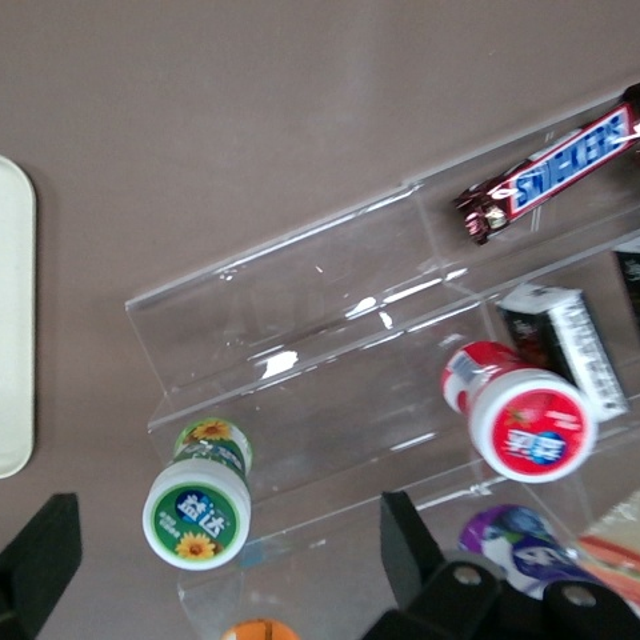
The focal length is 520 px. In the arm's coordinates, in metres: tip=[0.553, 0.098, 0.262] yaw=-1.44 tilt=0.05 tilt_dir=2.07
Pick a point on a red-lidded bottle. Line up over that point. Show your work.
Red-lidded bottle: at (528, 420)
Spot straight below the gripper: (272, 339)
Error right in the picture ≈ 0.131 m
Error up in the picture ≈ -0.012 m
Picture right, in the arm's axes = (cos(yaw), sin(yaw)) = (cos(-1.44), sin(-1.44)) = (0.130, -0.991)
Picture up, in the arm's axes = (-sin(yaw), cos(yaw)) = (0.991, 0.130)
Move = error right × picture right + error up × picture up = 0.131 × (0.130, -0.991) + (-0.012) × (0.991, 0.130) = (0.005, -0.131) m
Target = tip + move = (0.553, 0.098) + (0.005, -0.131) = (0.558, -0.033) m
Distance to move = √(0.005² + (-0.131)²) = 0.131 m
Lined up to begin with (within 0.02 m)? 0.131 ≥ 0.02, so no
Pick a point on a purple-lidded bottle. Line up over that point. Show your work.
Purple-lidded bottle: at (515, 535)
Spot straight below the gripper: (272, 339)
Error right in the picture ≈ 0.125 m
Error up in the picture ≈ -0.069 m
Picture right, in the arm's axes = (cos(yaw), sin(yaw)) = (cos(-1.44), sin(-1.44)) = (0.130, -0.991)
Picture up, in the arm's axes = (-sin(yaw), cos(yaw)) = (0.991, 0.130)
Move = error right × picture right + error up × picture up = 0.125 × (0.130, -0.991) + (-0.069) × (0.991, 0.130) = (-0.052, -0.133) m
Target = tip + move = (0.553, 0.098) + (-0.052, -0.133) = (0.501, -0.035) m
Distance to move = √((-0.052)² + (-0.133)²) = 0.143 m
Lined up to begin with (within 0.02 m)? 0.143 ≥ 0.02, so no
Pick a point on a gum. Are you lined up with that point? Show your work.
Gum: at (198, 510)
Spot straight below the gripper: (272, 339)
Error right in the picture ≈ -0.032 m
Error up in the picture ≈ -0.057 m
Picture right, in the arm's axes = (cos(yaw), sin(yaw)) = (cos(-1.44), sin(-1.44)) = (0.130, -0.991)
Picture up, in the arm's axes = (-sin(yaw), cos(yaw)) = (0.991, 0.130)
Move = error right × picture right + error up × picture up = -0.032 × (0.130, -0.991) + (-0.057) × (0.991, 0.130) = (-0.061, 0.024) m
Target = tip + move = (0.553, 0.098) + (-0.061, 0.024) = (0.492, 0.122) m
Distance to move = √((-0.061)² + 0.024²) = 0.066 m
Lined up (within 0.02 m)? 0.066 ≥ 0.02, so no
